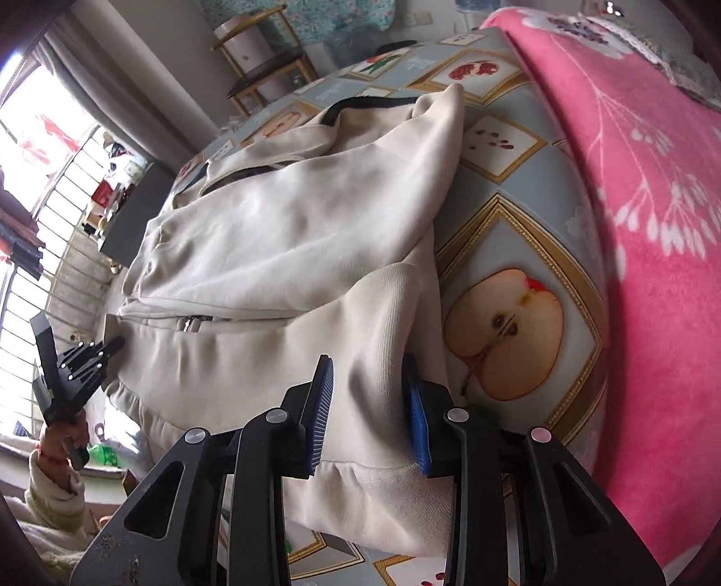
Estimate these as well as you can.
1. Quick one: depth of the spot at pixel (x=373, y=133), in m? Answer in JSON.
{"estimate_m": 0.240}
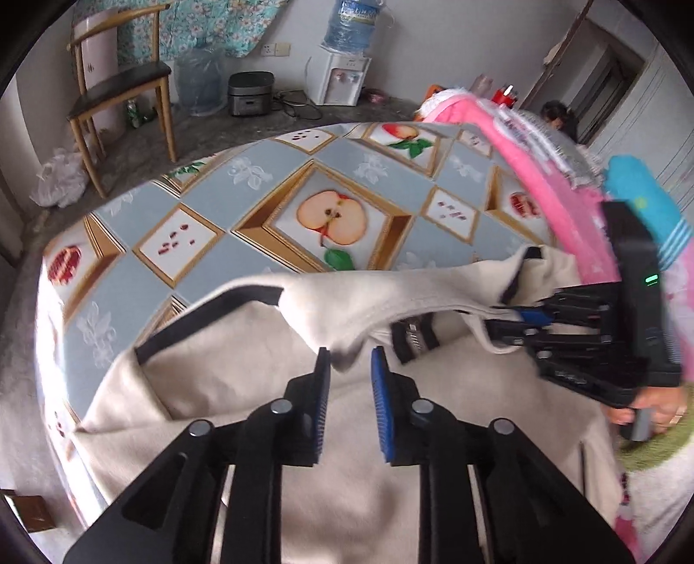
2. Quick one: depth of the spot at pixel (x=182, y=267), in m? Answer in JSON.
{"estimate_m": 0.183}
